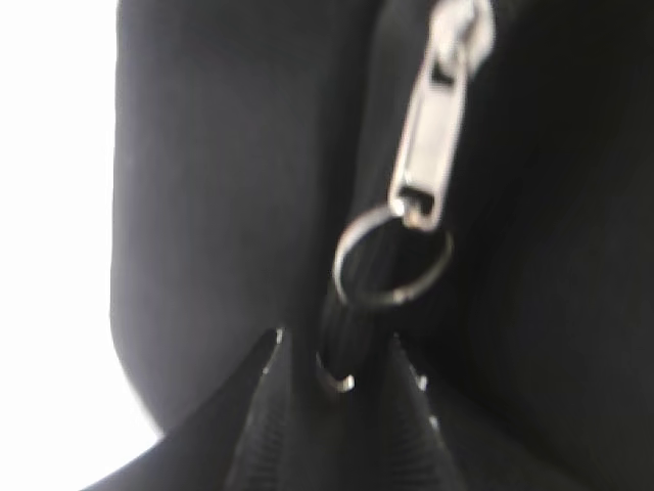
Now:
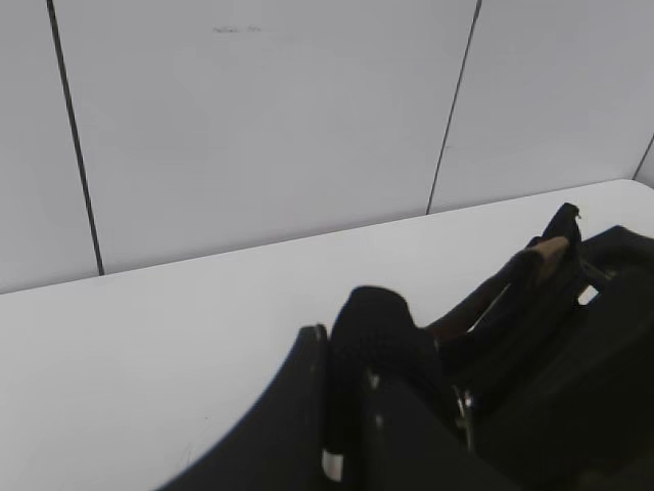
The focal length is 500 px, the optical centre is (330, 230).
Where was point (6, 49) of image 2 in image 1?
out of view
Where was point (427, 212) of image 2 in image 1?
out of view
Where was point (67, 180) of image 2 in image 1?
out of view
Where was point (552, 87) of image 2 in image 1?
out of view
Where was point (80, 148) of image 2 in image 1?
out of view
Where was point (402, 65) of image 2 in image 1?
out of view
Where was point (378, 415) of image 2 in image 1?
on the gripper
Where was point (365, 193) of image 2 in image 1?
out of view
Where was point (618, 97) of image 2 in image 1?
out of view
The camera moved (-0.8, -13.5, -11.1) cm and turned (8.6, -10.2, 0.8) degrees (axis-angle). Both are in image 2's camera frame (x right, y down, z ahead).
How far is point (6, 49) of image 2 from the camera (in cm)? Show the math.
In image 1: out of view, so can't triangulate
Estimated depth ≈ 33.1 cm
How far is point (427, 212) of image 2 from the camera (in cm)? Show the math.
In image 1: out of view, so can't triangulate
Estimated depth ≈ 60.0 cm
